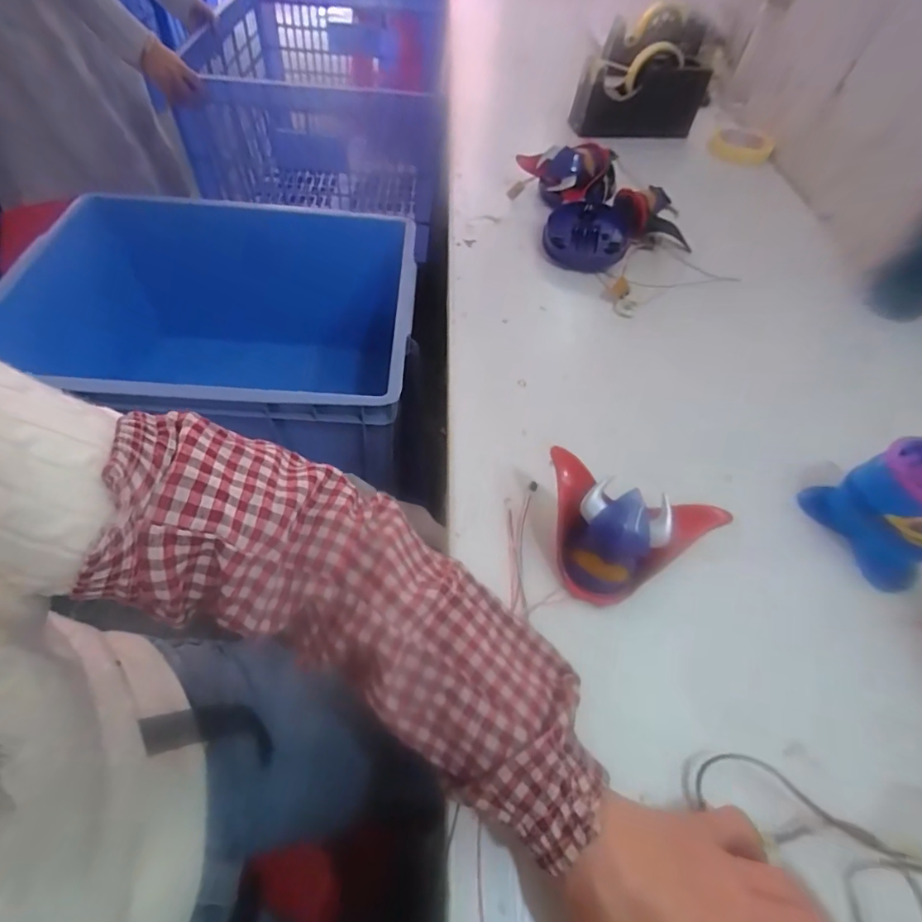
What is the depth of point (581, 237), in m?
0.625
